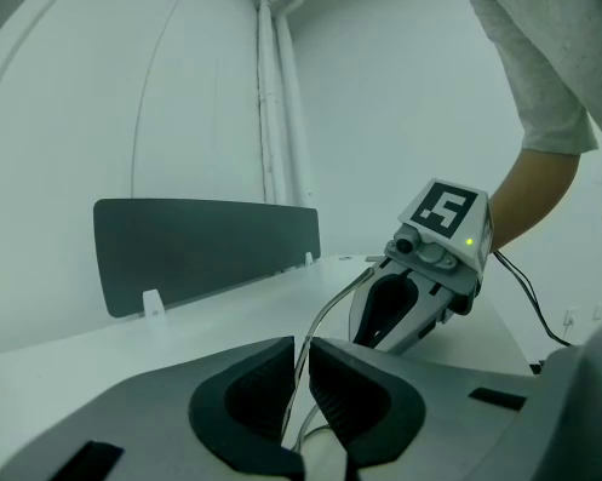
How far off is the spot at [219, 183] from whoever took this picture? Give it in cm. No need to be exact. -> 62 cm
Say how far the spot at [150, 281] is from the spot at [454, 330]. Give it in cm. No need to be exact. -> 56 cm
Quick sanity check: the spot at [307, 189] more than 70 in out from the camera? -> nope
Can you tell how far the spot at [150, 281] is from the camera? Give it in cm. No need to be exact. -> 32 cm
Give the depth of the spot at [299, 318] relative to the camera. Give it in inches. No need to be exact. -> 12 in
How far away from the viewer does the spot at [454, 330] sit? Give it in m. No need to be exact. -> 0.20 m
